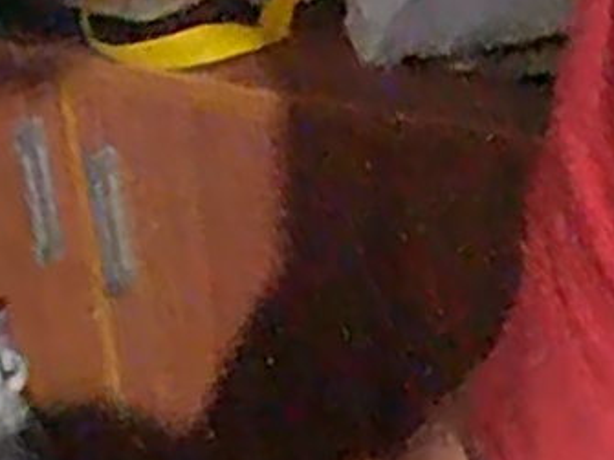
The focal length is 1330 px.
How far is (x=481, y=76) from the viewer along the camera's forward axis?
2.445 feet

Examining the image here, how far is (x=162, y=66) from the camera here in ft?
2.637

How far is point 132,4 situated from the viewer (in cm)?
86.3

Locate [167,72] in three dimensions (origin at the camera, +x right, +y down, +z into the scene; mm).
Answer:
(-84, -95, 805)

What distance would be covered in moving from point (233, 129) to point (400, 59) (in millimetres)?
128

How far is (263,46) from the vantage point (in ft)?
2.640

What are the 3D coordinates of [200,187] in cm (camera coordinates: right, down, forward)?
(-6.8, -2.7, 85.6)

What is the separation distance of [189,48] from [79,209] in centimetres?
18.9

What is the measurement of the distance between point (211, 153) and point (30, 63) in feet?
0.559

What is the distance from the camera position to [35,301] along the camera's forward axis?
998 millimetres

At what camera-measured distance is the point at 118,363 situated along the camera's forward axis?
3.033ft

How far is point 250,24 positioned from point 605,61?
547mm

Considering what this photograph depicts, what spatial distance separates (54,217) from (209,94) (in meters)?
0.190

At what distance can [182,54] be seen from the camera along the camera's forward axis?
0.805m

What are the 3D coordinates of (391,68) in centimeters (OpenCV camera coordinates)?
(4.7, -9.0, 75.1)

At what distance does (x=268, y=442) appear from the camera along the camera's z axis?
847 millimetres

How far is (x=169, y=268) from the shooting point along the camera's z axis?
0.893 m
